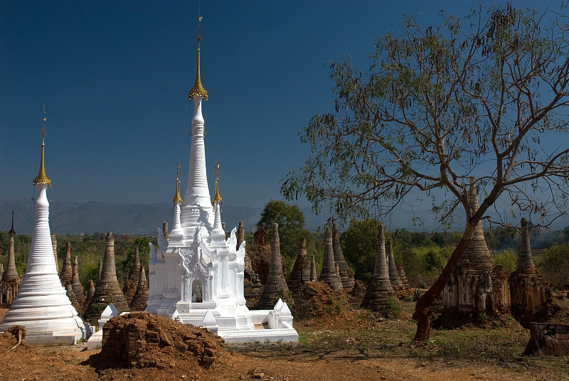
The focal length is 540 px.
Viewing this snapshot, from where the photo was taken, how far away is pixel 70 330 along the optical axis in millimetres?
18594

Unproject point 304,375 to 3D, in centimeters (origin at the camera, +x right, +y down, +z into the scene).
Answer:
(37, 353, 1023)

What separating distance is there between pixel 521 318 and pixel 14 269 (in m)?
27.9

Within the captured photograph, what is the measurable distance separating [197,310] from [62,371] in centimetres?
1012

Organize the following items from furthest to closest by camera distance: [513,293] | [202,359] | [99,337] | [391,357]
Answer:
[513,293]
[99,337]
[391,357]
[202,359]

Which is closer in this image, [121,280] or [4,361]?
[4,361]

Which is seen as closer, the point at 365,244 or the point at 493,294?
the point at 493,294

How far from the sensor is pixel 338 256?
3344 centimetres

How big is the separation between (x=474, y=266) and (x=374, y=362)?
26.7ft

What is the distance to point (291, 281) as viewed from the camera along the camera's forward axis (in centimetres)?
2983

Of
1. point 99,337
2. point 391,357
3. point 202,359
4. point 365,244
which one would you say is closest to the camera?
point 202,359

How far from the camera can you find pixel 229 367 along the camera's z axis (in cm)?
1004

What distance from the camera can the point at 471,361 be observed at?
11.9 meters

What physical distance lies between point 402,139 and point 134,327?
333 inches

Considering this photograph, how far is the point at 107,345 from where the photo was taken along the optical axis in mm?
10203

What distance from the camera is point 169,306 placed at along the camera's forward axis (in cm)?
2025

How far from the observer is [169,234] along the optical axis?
21484mm

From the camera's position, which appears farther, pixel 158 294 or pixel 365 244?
pixel 365 244

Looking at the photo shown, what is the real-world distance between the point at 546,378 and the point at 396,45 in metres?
8.78

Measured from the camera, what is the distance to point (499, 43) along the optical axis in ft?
43.7

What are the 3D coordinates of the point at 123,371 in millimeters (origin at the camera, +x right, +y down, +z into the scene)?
(-2836, 3186, 9445)

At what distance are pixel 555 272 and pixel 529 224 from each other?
2328cm

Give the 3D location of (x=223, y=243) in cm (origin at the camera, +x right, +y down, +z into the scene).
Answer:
(-239, 208, 2111)
